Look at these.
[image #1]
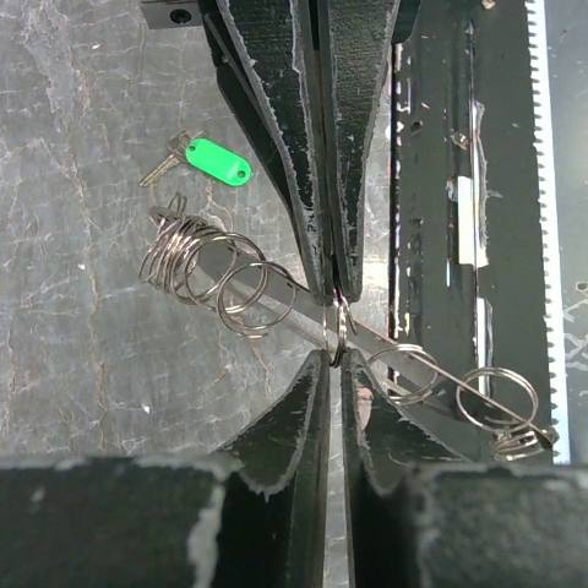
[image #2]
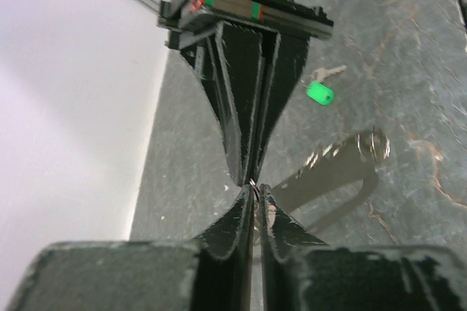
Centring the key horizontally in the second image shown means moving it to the left.
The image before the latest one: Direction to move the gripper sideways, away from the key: right.
